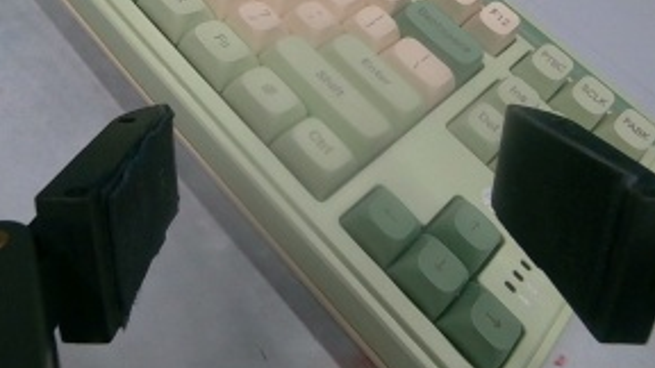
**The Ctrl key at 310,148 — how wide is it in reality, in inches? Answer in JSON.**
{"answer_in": 0.8}

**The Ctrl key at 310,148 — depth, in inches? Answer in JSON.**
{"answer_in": 5.8}

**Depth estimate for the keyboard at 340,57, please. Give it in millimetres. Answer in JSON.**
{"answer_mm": 171}

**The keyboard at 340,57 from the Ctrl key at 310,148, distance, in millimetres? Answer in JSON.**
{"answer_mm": 40}

